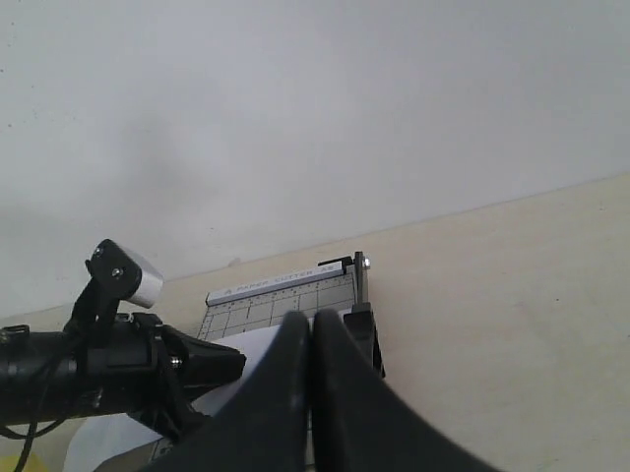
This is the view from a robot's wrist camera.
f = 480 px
> Which is farther away in this picture, the point at (589, 112) or the point at (482, 315)?
The point at (589, 112)
> Which is farther away in this picture, the point at (50, 199) or the point at (432, 413)?
The point at (50, 199)
> Which is farther away in this picture, the point at (68, 194) or the point at (296, 340)?
The point at (68, 194)
